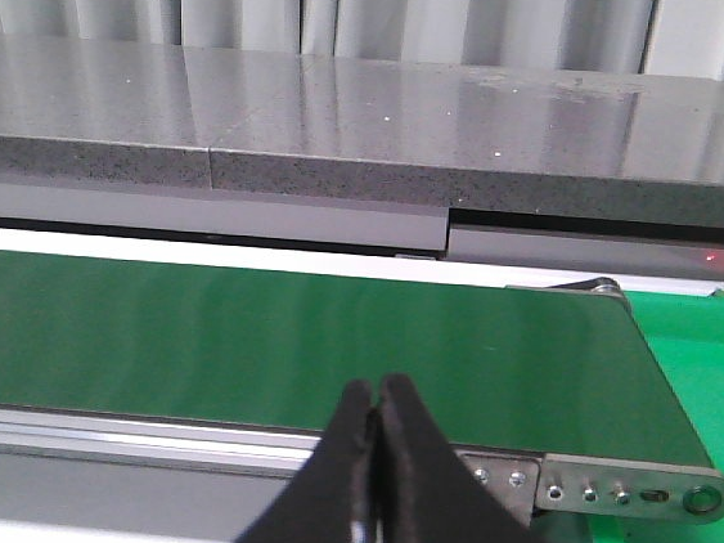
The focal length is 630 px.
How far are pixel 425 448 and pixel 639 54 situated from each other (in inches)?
45.11

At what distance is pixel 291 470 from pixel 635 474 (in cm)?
15.0

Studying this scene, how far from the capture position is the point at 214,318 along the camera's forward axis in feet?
1.202

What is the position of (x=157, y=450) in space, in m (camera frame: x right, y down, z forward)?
(-0.094, 0.082, 0.296)

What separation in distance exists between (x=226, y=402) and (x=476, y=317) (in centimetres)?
15.6

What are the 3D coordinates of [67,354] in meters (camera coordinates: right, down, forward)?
(-0.151, 0.042, 0.331)

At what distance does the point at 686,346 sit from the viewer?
1.582 feet

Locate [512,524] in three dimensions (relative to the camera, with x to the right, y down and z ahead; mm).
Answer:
(16, 28, 70)

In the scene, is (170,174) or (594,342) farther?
(170,174)

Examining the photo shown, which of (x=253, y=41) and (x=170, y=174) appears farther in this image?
(x=253, y=41)

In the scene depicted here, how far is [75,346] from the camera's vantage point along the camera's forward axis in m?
0.337

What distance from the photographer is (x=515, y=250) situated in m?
0.602

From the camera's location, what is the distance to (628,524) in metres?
0.328

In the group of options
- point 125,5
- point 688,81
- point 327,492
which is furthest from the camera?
point 125,5

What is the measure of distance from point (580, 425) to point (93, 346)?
0.248 metres

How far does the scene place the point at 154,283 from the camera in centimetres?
39.8

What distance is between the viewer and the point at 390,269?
584 millimetres

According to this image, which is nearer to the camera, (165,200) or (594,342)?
(594,342)

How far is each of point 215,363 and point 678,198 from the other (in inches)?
16.80

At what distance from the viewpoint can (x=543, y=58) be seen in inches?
42.07

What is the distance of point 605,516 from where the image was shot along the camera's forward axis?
0.970 ft

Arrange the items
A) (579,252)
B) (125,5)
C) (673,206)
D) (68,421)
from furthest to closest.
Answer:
1. (125,5)
2. (579,252)
3. (673,206)
4. (68,421)

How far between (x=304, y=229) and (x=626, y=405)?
366mm
